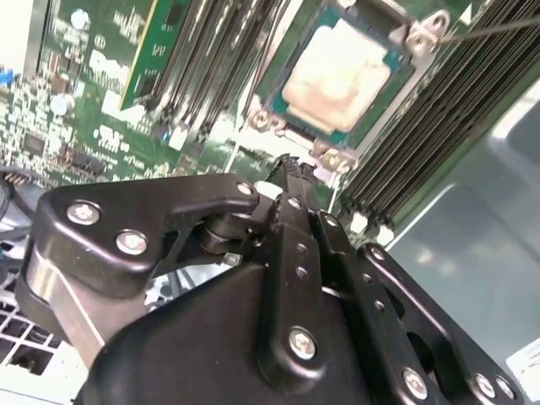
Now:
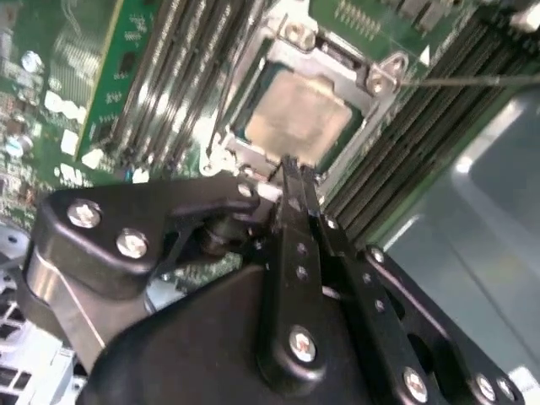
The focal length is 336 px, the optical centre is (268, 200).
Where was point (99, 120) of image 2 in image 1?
[145, 72]
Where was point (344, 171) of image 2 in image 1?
[378, 136]
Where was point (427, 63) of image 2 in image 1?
[468, 22]
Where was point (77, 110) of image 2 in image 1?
[119, 68]
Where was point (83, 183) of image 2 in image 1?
[119, 145]
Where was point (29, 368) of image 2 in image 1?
hidden
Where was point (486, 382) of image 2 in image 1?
on the gripper
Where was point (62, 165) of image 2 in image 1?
[102, 127]
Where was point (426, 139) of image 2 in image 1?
[463, 103]
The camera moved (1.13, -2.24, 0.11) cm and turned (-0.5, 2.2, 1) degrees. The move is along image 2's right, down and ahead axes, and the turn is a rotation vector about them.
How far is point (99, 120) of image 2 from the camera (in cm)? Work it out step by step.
Same point in image 1: (145, 72)
Lens distortion: small
Without the rotation = (145, 72) rotated by (0.5, -2.2, -1) degrees = (127, 69)
Shift in y = 69 − 120 = -51 px
Pixels from centre = 69 − 200 = -131 px
Depth = (focal length × move down − pixels from centre × move ahead) / shift = (336 × (-2.24) − (-131) × 0.11) / (-51) = (-752.64 − (-14.41)) / (-51) = -738.23 / (-51) = 14.5 cm
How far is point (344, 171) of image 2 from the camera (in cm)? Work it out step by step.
Same point in image 1: (378, 136)
Lens distortion: small
Without the rotation = (378, 136) rotated by (0.5, -2.2, -1) degrees = (363, 132)
Shift in y = 132 − 171 = -39 px
Pixels from centre = 132 − 200 = -68 px
Depth = (focal length × move down − pixels from centre × move ahead) / shift = (336 × (-2.24) − (-68) × 0.11) / (-39) = (-752.64 − (-7.48)) / (-39) = -745.16 / (-39) = 19.1 cm
